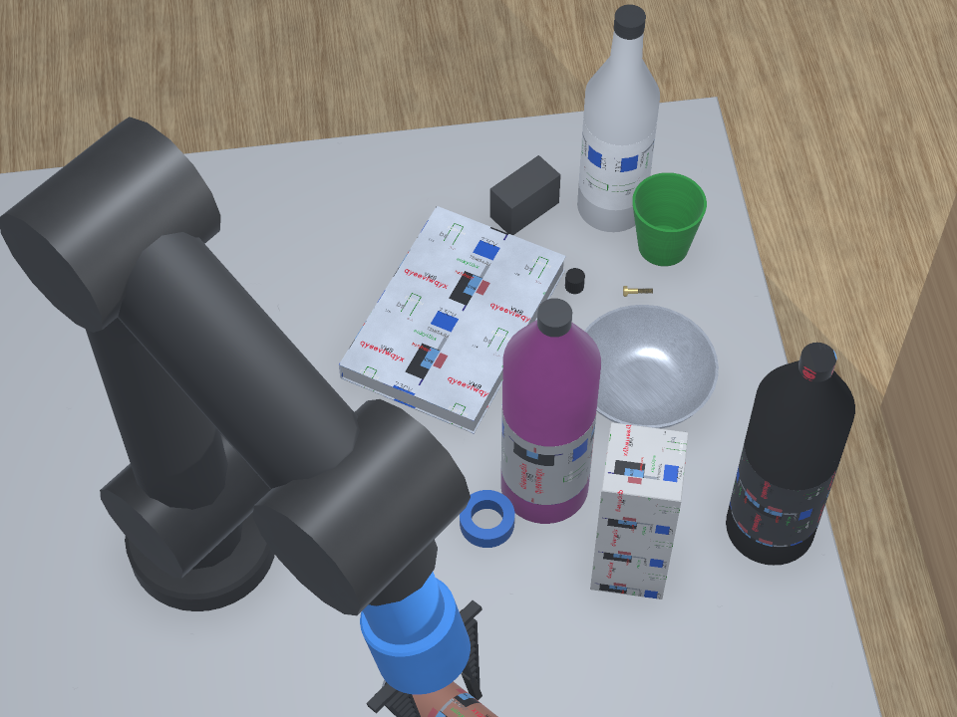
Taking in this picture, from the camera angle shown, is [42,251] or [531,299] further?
[531,299]

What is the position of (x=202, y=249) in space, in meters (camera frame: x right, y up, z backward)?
(-0.202, 0.080, -1.358)

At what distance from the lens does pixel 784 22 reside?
3.242 meters

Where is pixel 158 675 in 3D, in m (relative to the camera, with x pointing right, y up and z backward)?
(-0.302, -0.299, -1.747)

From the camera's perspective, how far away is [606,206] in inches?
78.05

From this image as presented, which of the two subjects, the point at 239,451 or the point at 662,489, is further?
the point at 662,489

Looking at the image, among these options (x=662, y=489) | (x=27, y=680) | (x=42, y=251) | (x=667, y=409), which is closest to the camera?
(x=42, y=251)

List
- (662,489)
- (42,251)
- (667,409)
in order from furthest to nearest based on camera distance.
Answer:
(667,409)
(662,489)
(42,251)

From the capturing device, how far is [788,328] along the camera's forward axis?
114.29 inches

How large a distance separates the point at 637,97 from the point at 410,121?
51.67 inches

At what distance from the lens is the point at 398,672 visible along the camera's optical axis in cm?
148.2

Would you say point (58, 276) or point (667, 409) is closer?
point (58, 276)

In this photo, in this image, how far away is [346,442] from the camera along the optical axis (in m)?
1.340

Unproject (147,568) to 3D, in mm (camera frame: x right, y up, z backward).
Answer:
(-316, -200, -1767)

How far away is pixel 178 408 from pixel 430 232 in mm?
528

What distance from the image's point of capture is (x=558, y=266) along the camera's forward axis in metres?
1.963

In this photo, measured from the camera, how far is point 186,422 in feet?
5.090

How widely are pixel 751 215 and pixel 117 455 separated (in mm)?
1441

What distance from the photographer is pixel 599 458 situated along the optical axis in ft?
6.135

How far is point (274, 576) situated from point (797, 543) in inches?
19.89

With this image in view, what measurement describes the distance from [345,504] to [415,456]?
64 millimetres

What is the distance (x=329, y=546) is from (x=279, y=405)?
10.9cm

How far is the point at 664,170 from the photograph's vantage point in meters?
2.065
